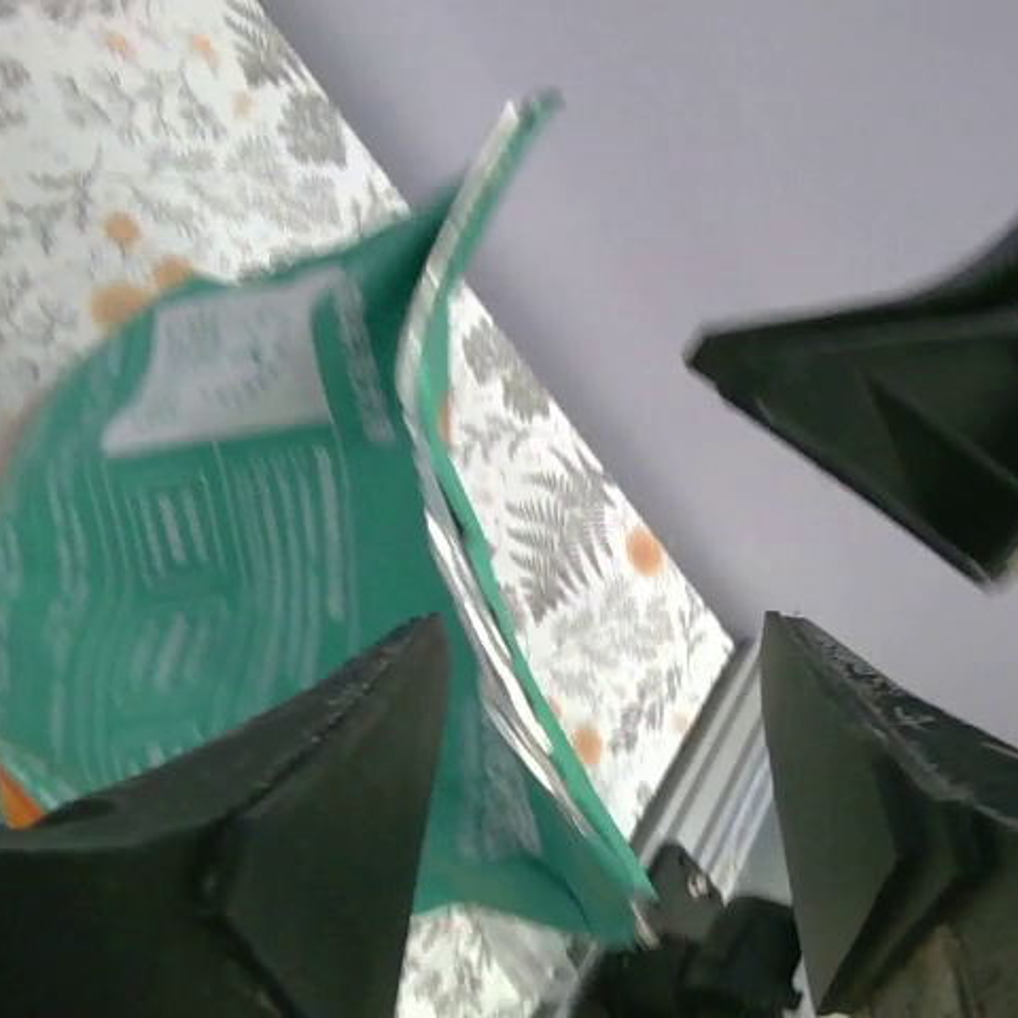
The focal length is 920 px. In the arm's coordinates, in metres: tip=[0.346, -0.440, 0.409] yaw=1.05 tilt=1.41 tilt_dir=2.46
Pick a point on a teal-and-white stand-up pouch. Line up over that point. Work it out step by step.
Teal-and-white stand-up pouch: at (215, 514)
Where the gripper would land: (9, 849)
Gap right in the picture ~ -0.021 m, ignoring height (the point only appears right of the landing spot because of the viewpoint)
Gap up in the picture ~ 0.069 m
Picture right, in the arm's axes = (cos(yaw), sin(yaw)) = (cos(1.05), sin(1.05)) = (0.498, 0.867)
Picture up, in the arm's axes = (-sin(yaw), cos(yaw)) = (-0.867, 0.498)
Move = gap right * picture right + gap up * picture up = -0.021 * (0.498, 0.867) + 0.069 * (-0.867, 0.498) = (-0.070, 0.016) m
Goal = tip + move = (0.346, -0.440) + (-0.070, 0.016) = (0.276, -0.424) m
Length of the move = sqrt((-0.070)**2 + 0.016**2) = 0.072 m
Already lined up (within 0.02 m)? 0.072 >= 0.02, so no
